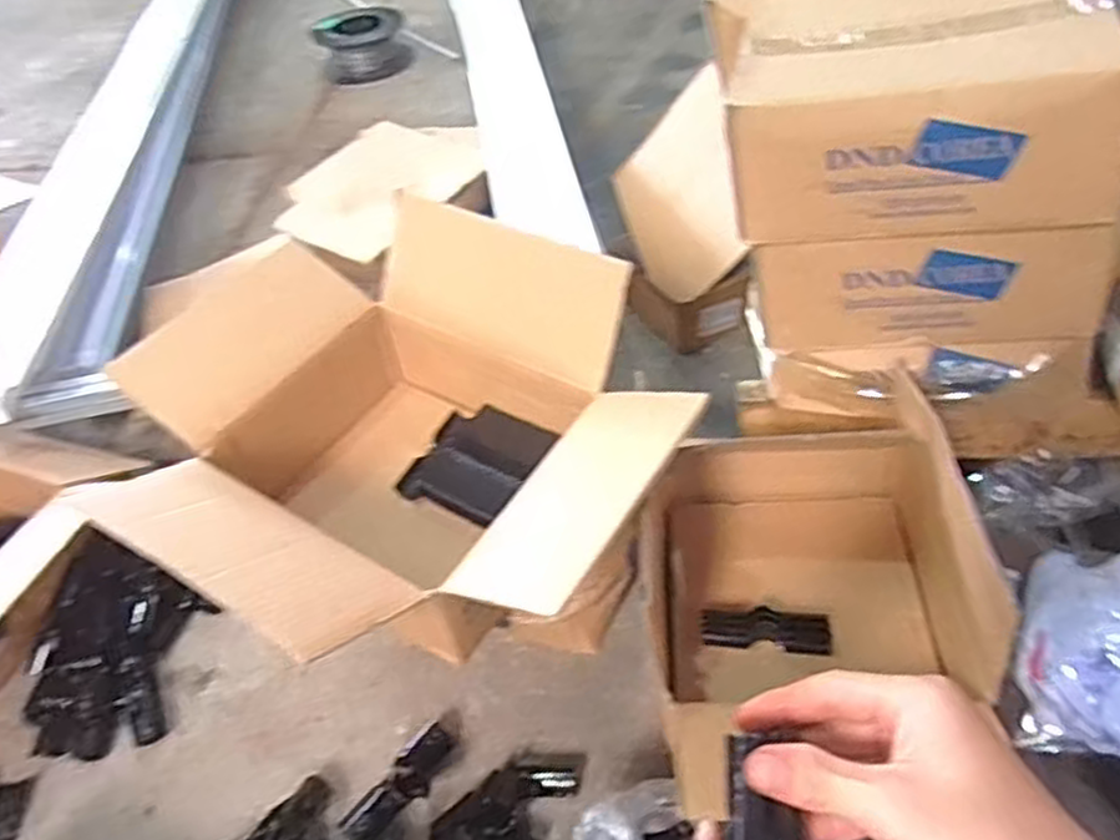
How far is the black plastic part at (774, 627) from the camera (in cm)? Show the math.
Edge pixels: (699, 622), (832, 634)
Physical size ≈ 13.9 cm
Apparent size = √((832 - 699)² + (634 - 622)²) = 134 px
Focal length ≈ 870 px
Distance = focal length × physical size / apparent size = 870 × 13.9 / 134 = 90.2 cm
